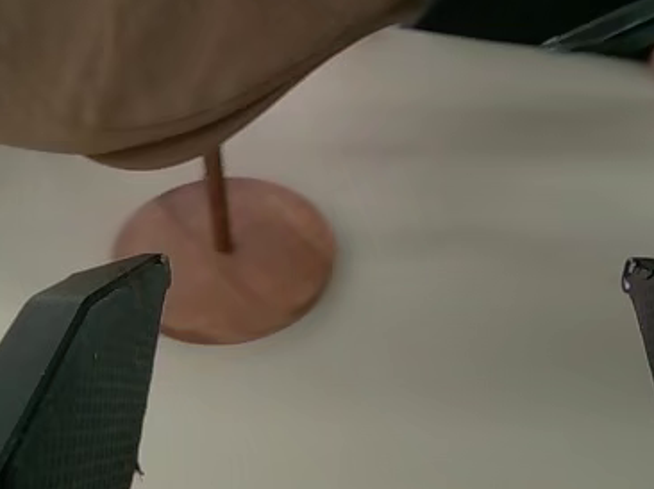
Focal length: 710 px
1. Which is closer to where the photo was taken from, the spot at pixel [45, 314] or the spot at pixel [222, 106]?
spot at pixel [45, 314]
2. Which is closer to where the photo was taken from, the spot at pixel [258, 345] or the spot at pixel [93, 318]?
spot at pixel [93, 318]
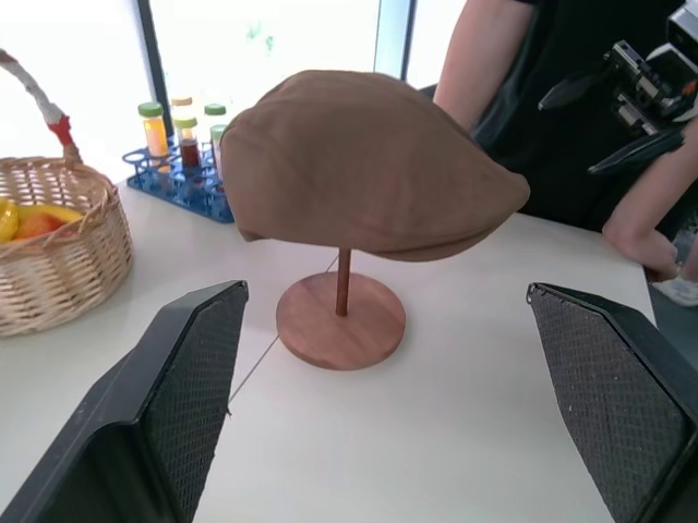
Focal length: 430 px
3. Which is closer to where the photo was taken from, the spot at pixel [462, 150] or the spot at pixel [610, 267]?
spot at pixel [462, 150]
4. Which is closer to where the photo was taken from, the spot at pixel [91, 280] or the spot at pixel [68, 185]?
spot at pixel [91, 280]
